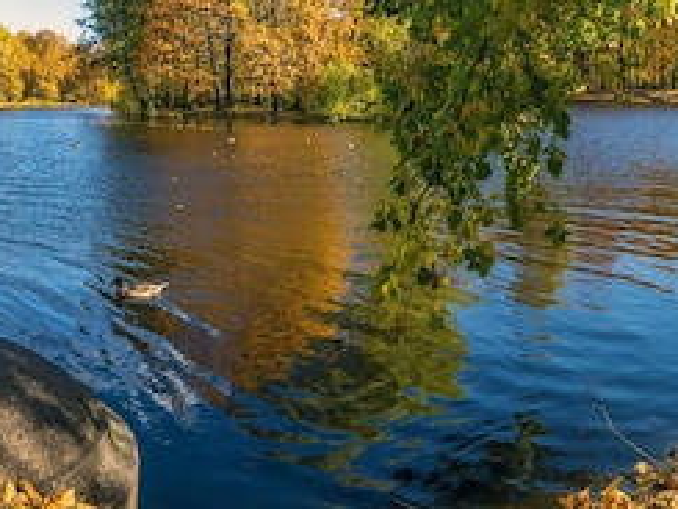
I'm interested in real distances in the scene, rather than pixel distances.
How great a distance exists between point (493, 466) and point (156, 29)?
168 ft

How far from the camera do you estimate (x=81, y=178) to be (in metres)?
27.7

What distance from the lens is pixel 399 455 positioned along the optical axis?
8.42 meters

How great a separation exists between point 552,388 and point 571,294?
13.7 feet

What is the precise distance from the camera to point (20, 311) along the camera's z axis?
13084mm

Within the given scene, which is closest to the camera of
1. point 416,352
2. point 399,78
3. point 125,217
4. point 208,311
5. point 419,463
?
point 399,78

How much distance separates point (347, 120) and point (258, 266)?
4115 cm

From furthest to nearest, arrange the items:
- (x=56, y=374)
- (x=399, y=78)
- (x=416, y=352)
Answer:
(x=416, y=352), (x=56, y=374), (x=399, y=78)

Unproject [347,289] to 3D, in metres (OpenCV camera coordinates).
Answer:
(0.11, 0.52, 14.59)

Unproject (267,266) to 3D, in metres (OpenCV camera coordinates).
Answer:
(-1.23, 0.21, 16.14)

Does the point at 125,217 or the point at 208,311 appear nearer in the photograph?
the point at 208,311

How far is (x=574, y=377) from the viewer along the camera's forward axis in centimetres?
1050

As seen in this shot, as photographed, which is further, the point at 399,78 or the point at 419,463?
the point at 419,463

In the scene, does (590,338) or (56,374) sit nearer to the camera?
(56,374)

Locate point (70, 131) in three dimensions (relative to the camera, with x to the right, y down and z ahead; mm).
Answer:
(-14540, -6663, 50846)

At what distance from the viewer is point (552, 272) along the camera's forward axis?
15.4m

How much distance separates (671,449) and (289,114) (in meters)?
51.9

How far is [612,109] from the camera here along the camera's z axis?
232 feet

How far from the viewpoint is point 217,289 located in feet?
47.8

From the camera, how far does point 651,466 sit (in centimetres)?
774

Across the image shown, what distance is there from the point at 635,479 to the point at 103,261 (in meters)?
11.0

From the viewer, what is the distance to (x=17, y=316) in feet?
42.1

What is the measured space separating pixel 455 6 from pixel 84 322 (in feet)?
35.7
